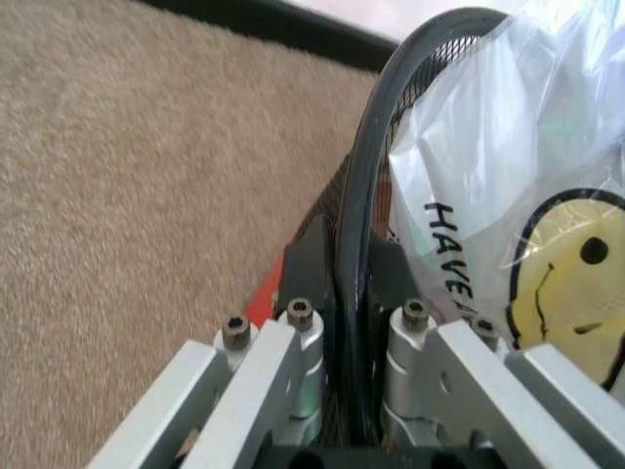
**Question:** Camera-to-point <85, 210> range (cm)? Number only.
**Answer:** 30.1

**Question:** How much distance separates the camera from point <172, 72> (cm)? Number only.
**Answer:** 36.7

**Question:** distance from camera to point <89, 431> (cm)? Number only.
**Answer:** 26.6

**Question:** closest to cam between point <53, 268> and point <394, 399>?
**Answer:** point <394, 399>

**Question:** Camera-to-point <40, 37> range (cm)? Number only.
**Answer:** 31.8

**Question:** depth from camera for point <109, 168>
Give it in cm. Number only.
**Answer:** 31.8

